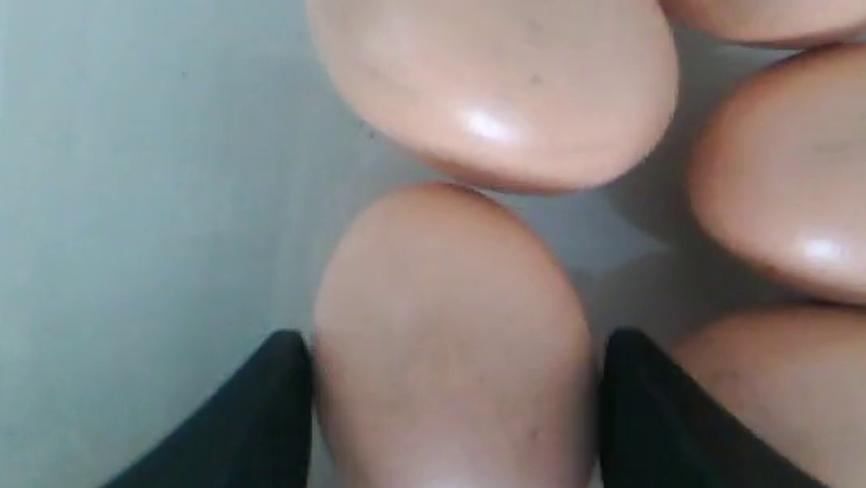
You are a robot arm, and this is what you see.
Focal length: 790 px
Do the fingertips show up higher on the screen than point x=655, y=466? Yes.
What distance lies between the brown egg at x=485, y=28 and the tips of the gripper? Estimated at 54 millimetres.
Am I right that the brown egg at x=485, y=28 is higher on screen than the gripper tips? Yes.
